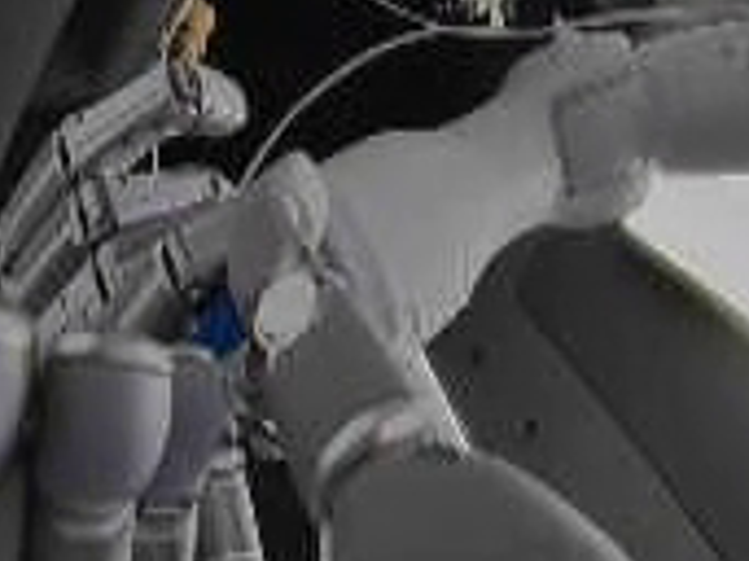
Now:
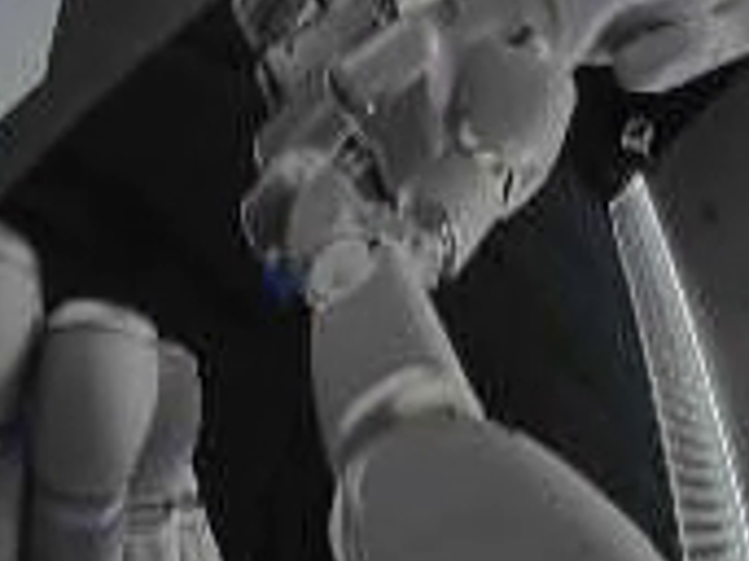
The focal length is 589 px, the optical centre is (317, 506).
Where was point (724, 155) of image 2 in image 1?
[483, 300]
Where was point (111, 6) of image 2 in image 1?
out of view
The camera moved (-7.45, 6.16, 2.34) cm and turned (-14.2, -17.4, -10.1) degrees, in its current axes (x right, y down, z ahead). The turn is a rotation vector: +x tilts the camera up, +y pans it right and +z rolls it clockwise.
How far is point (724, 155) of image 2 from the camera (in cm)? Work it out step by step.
Match in image 1: (483, 300)
Lens distortion: too large to triangulate
Depth by eye ≈ 200.3 cm
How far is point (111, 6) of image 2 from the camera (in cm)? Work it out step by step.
Match in image 1: out of view, so can't triangulate
Depth by eye ≈ 32.8 cm
